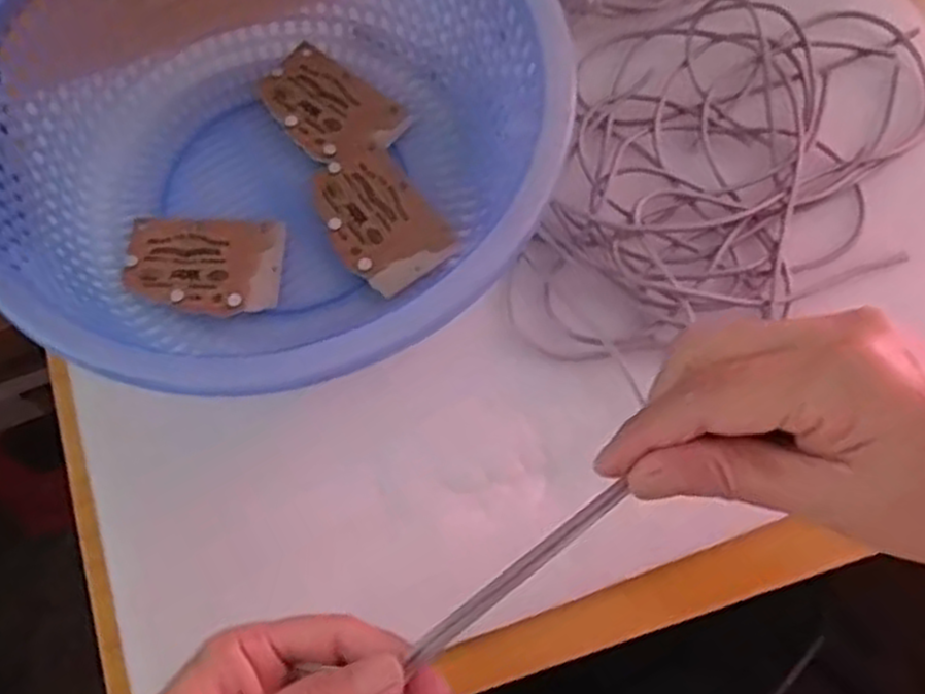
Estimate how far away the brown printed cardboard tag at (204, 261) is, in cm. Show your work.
Opposite edges: (124, 261), (283, 269)
Physical size ≈ 9.0 cm
Size in the image = √((283 − 124)² + (269 − 261)²) = 159 px
Focal length ≈ 800 px
Depth = focal length × physical size / size in the image = 800 × 9.0 / 159 = 45.3 cm
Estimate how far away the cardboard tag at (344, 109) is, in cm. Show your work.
Opposite edges: (284, 59), (389, 148)
Physical size ≈ 8.3 cm
Size in the image = √((389 − 284)² + (148 − 59)²) = 138 px
Depth = focal length × physical size / size in the image = 800 × 8.3 / 138 = 48.1 cm
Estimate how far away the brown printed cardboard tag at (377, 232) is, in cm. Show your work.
Opposite edges: (334, 162), (420, 278)
Physical size ≈ 8.2 cm
Size in the image = √((420 − 334)² + (278 − 162)²) = 144 px
Depth = focal length × physical size / size in the image = 800 × 8.2 / 144 = 45.6 cm
